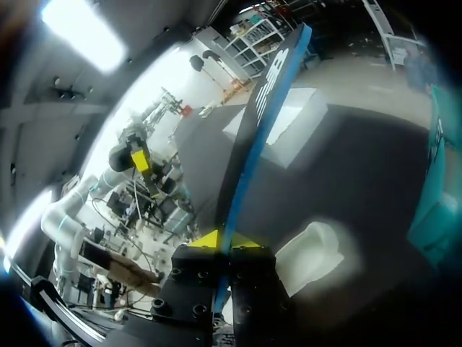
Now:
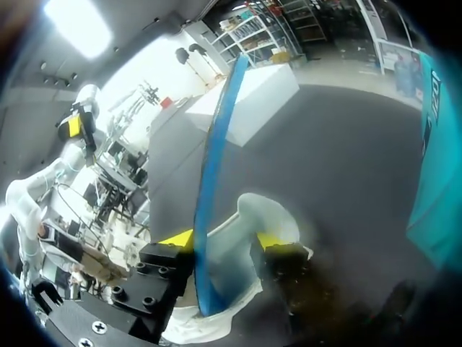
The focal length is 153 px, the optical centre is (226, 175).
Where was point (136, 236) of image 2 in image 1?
[165, 242]
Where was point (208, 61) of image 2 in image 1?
[223, 66]
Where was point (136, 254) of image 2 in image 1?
[166, 260]
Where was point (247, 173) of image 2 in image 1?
[295, 193]
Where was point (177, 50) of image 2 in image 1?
[192, 58]
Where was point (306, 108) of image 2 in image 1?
[337, 131]
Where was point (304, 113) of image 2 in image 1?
[335, 137]
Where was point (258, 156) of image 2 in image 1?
[302, 177]
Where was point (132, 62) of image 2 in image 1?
[148, 72]
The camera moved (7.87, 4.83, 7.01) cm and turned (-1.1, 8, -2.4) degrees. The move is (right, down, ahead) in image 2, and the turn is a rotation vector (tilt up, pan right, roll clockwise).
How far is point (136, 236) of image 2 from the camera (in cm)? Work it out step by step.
Same point in image 1: (165, 242)
Lens distortion: too large to triangulate
Estimated depth ≈ 196.9 cm
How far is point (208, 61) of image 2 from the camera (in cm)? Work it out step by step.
Same point in image 1: (223, 66)
Lens distortion: too large to triangulate
Estimated depth ≈ 378.1 cm
